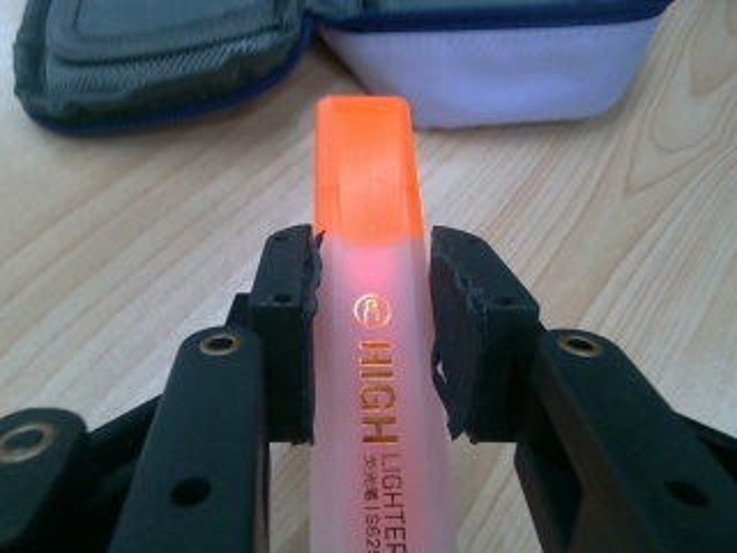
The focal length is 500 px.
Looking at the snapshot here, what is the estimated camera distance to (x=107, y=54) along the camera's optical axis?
0.515 feet

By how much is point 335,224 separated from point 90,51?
11.6 cm

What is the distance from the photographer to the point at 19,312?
133 mm

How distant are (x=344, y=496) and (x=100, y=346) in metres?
0.09

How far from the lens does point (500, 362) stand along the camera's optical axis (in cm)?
8.1

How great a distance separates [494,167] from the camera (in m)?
0.18

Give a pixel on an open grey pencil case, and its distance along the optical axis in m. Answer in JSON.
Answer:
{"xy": [153, 44], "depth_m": 0.157}

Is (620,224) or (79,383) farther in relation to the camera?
(620,224)

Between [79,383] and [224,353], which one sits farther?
[79,383]

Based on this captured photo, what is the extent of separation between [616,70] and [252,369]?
0.563 feet

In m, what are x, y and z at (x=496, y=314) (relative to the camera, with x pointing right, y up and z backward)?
(0.019, -0.006, -0.077)

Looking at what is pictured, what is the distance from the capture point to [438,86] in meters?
0.17

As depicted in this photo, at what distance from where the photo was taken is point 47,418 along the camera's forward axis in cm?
5.9

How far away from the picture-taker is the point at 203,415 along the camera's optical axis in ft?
0.20

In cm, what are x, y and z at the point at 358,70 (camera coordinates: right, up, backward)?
(-0.4, 7.4, -17.9)

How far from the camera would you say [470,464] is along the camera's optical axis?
131mm

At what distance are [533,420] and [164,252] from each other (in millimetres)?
115

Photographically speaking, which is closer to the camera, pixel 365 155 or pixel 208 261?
pixel 365 155

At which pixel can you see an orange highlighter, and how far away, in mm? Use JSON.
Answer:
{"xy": [369, 231], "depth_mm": 107}
